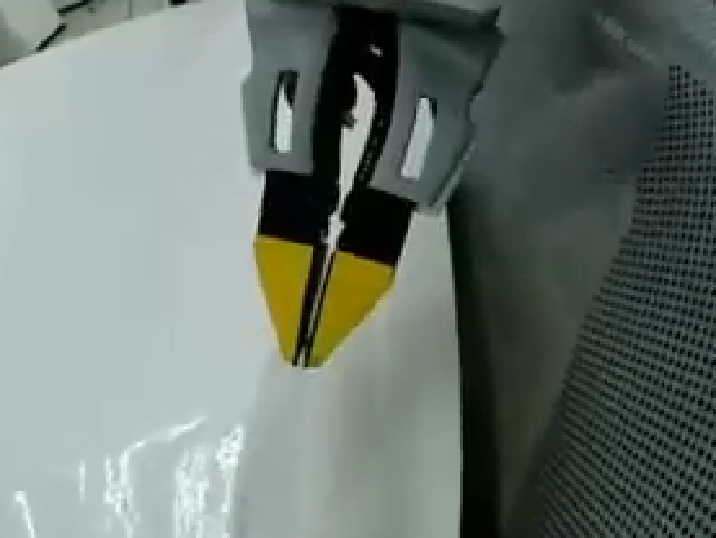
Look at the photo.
I'm wondering how far the surface at (425,34) is from the surface at (246,453). [m]

0.186 m

Out of the surface at (91,128) and the surface at (63,479), which one is the farther away?

The surface at (91,128) sits farther back.

Is the surface at (389,117) at a shallower depth than the surface at (246,453)? (yes/no)

Yes.

Which of these two is further from the camera: the surface at (425,34), the surface at (321,484)?

The surface at (321,484), it's more distant.

Find the distance between the surface at (321,484) and the surface at (91,128). [m]

Somewhere around 0.451 m.

